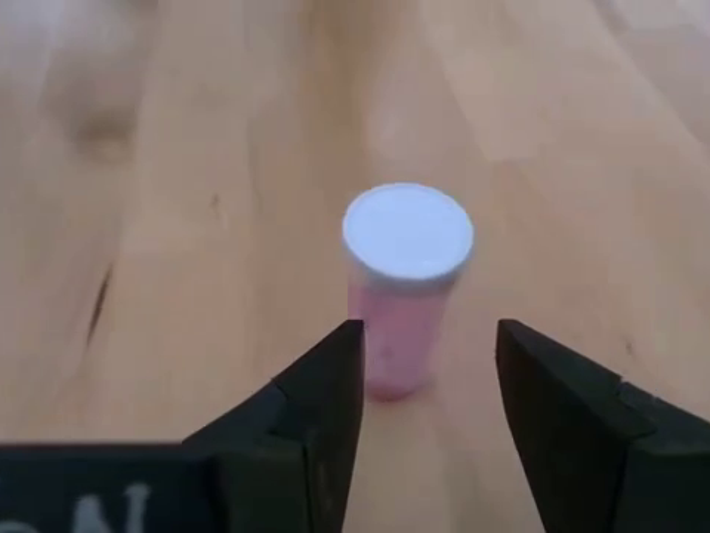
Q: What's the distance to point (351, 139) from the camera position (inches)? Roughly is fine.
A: 8 inches.
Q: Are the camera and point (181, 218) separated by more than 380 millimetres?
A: No.
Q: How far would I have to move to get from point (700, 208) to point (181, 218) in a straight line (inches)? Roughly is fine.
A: 8 inches.
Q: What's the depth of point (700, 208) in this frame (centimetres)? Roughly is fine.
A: 17 centimetres.
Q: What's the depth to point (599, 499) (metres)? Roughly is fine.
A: 0.06 metres.
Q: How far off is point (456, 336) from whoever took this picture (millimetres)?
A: 149 millimetres.
